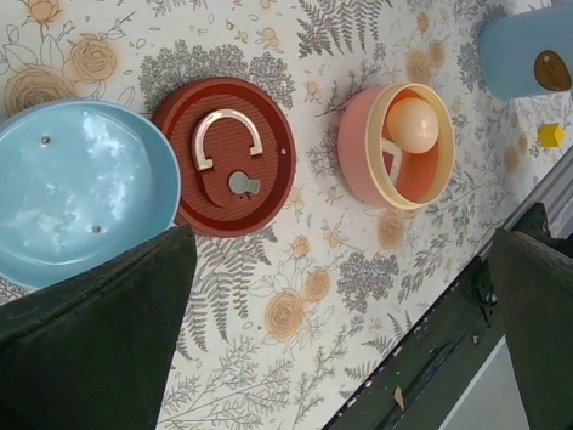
**Question:** How far does the salmon-pink bowl seen at 414,188 sit from the gripper fingertips in cm?
**Answer:** Roughly 35.6 cm.

